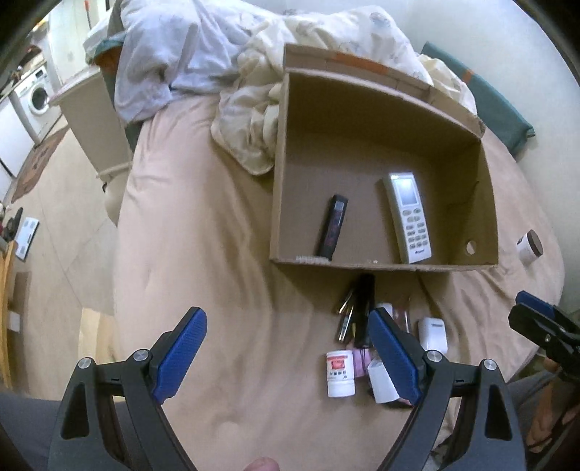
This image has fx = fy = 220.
Is the spot at pixel x=425, y=342 more distant from the camera than 10 centimetres? (Y/N) Y
Give me the range from the camera to the spot at pixel x=474, y=223. Tell me briefly. 23.4 centimetres from the camera.
What's the distance from my viewpoint to the spot at pixel x=409, y=308? Tell me briefly. I'd estimate 24.2 centimetres.
